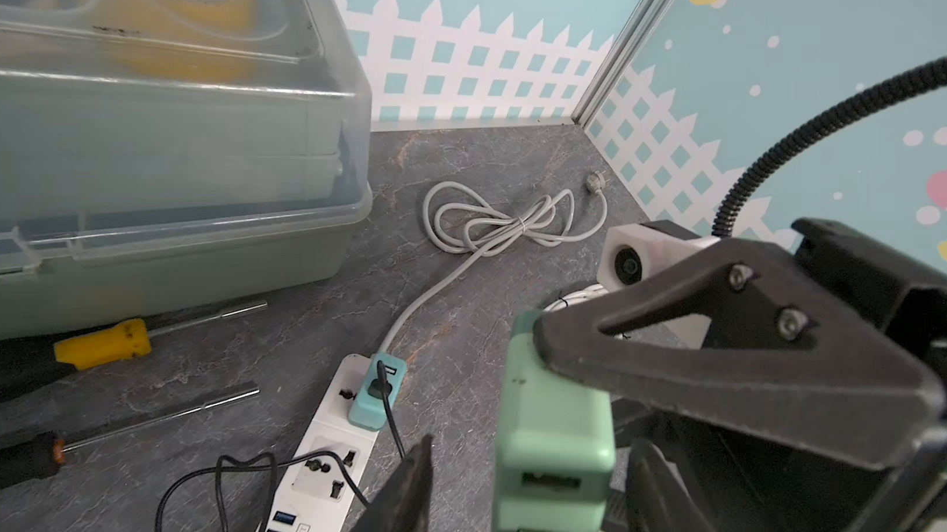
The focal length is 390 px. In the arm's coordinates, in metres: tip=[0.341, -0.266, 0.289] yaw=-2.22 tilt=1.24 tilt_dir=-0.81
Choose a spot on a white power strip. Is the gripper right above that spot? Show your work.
White power strip: at (315, 498)
Where the gripper would land: (528, 472)
Gap right in the image ≈ -0.050 m
Gap up in the image ≈ 0.036 m (measured in the arm's xy plane; from this camera angle, the point appears below the landing spot)
Image right, in the arm's axes = (cos(yaw), sin(yaw)) = (cos(-2.22), sin(-2.22)) = (-0.605, -0.797)
Image up, in the arm's axes = (-sin(yaw), cos(yaw)) = (0.797, -0.605)
Move = gap right × image right + gap up × image up = -0.050 × (-0.605, -0.797) + 0.036 × (0.797, -0.605) = (0.059, 0.018) m
Goal = tip + move = (0.341, -0.266) + (0.059, 0.018) = (0.400, -0.248) m
Length of the move = √(0.059² + 0.018²) = 0.062 m
Lined up (within 0.02 m)? 0.062 ≥ 0.02, so no
